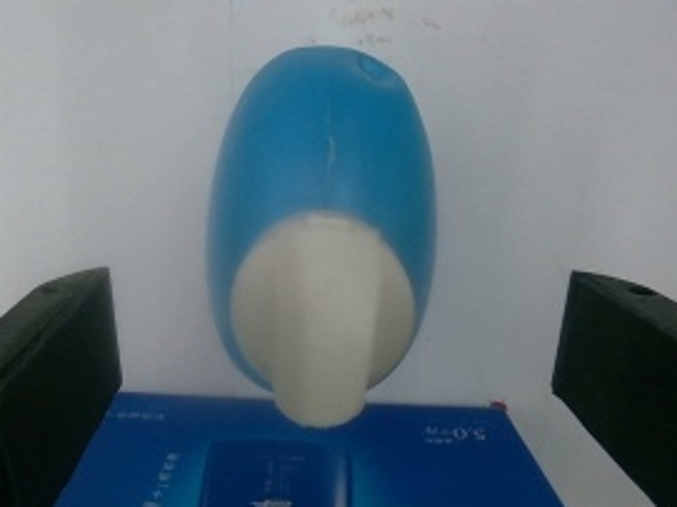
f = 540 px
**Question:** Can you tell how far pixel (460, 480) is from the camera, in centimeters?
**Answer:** Roughly 25.7 cm from the viewpoint.

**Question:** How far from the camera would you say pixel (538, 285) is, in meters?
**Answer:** 0.302 m or so.

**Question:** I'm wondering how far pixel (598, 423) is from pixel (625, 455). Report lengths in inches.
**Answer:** It's about 0.3 in.

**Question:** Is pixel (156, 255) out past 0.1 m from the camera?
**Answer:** yes

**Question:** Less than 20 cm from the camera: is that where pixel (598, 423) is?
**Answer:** yes

